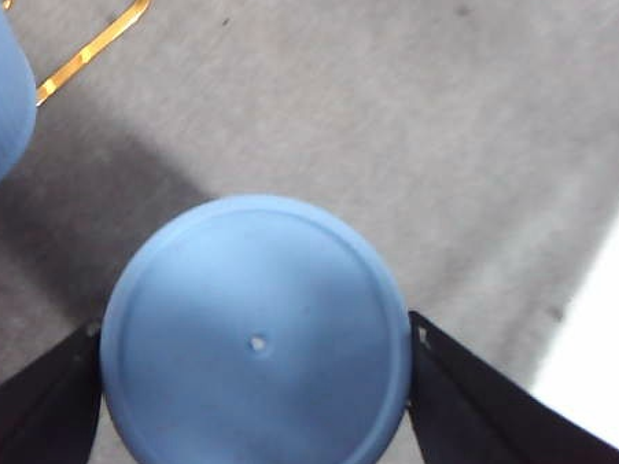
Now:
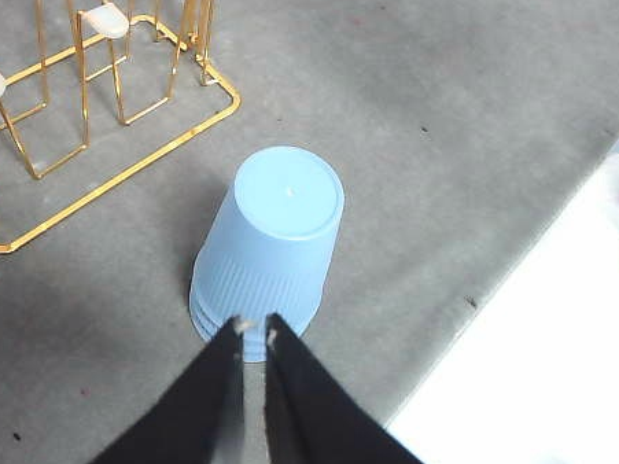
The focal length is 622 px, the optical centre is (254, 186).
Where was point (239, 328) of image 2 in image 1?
on the gripper
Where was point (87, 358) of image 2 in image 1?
out of view
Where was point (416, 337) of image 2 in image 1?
hidden
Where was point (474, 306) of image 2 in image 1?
[559, 319]
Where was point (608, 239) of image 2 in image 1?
out of view
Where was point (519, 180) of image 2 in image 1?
[608, 86]
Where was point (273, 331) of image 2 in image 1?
on the gripper
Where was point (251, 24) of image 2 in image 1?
out of view
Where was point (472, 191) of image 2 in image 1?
[543, 116]
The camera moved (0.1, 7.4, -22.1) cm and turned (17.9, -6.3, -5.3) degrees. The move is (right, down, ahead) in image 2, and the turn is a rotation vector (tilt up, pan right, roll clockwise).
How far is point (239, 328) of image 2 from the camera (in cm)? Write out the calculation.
Match in image 1: it moves with the camera, so can't triangulate
Estimated depth ≈ 11.5 cm
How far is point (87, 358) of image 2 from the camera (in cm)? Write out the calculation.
Match in image 1: out of view, so can't triangulate
Estimated depth ≈ 39.8 cm
